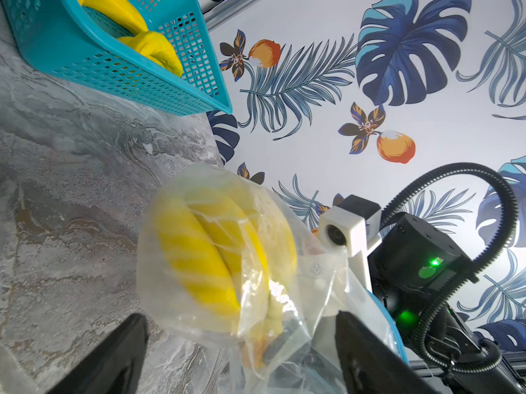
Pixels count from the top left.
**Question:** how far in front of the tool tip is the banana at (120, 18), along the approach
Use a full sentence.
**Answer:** Only counting the approach direction, the banana at (120, 18) is forward of the fingertip plane by 14.1 inches.

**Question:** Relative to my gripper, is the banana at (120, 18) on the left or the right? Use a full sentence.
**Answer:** Relative to my fingers, the banana at (120, 18) is on my left.

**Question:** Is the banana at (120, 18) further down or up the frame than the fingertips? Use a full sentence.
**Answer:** The banana at (120, 18) is further up in the frame.

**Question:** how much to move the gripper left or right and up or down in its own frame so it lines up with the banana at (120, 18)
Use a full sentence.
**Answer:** The alignment correction needed for the banana at (120, 18) in the tool frame is 7.2 inches left and 6.0 inches up.

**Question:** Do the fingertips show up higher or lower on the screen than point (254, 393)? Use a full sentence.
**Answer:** The fingertips are higher in the image.

